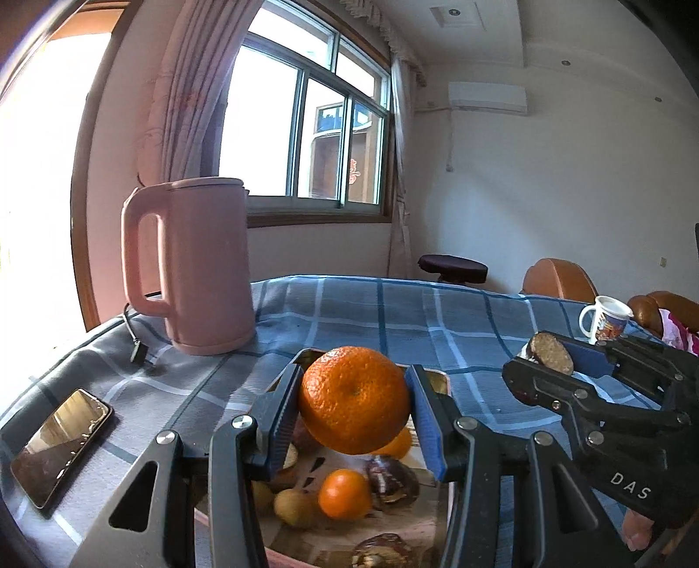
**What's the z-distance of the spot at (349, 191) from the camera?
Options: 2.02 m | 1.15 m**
2.02 m

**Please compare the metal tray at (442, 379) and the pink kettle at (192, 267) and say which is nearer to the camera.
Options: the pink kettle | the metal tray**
the metal tray

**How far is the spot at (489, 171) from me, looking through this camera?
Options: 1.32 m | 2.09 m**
2.09 m

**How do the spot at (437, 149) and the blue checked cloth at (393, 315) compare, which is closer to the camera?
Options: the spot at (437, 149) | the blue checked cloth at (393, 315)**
the blue checked cloth at (393, 315)

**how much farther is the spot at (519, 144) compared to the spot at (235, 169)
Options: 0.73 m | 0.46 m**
0.73 m

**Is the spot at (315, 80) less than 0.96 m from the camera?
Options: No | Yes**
No

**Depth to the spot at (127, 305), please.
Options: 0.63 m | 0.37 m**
0.37 m

